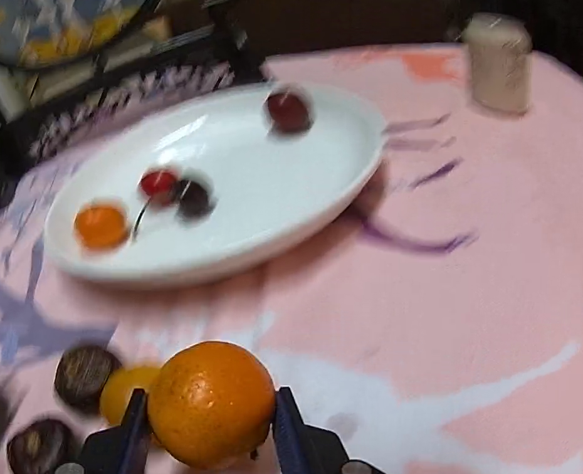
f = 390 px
- point (323, 46) camera distance: 1060 mm
- point (246, 158) vs point (438, 351) closest: point (438, 351)
- camera-to-point (184, 295) distance: 210 mm
- depth reading for point (224, 36): 446 mm
